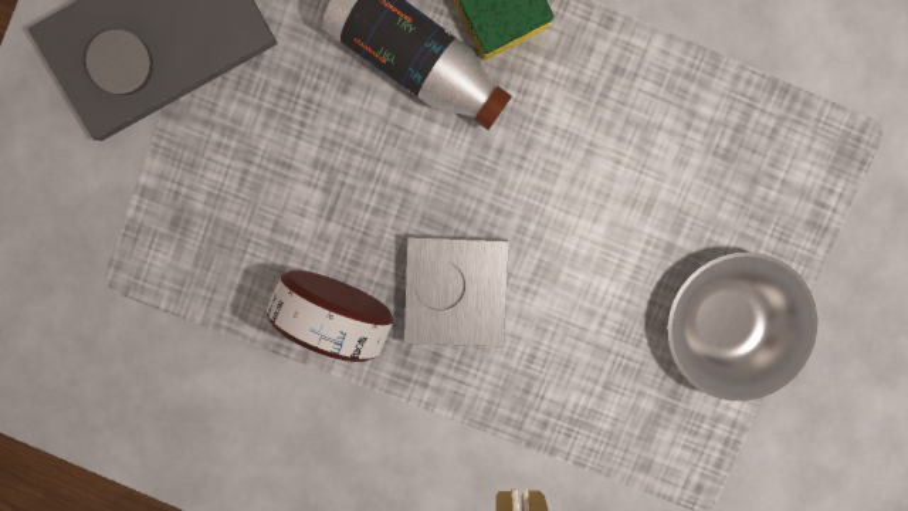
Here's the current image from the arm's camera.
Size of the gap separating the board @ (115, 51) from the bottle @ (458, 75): 4.0cm
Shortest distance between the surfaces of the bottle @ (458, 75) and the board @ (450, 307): 8.0cm
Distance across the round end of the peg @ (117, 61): 4.5cm
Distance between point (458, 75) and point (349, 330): 18.6cm
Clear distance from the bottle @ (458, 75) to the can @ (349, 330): 14.7cm
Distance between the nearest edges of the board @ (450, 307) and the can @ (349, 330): 1.2cm
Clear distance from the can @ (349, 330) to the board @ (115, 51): 15.5cm
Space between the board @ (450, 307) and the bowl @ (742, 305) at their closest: 12.0cm
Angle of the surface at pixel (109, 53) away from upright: 90 deg
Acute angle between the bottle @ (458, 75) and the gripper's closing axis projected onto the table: 37 deg
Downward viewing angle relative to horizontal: 84 deg
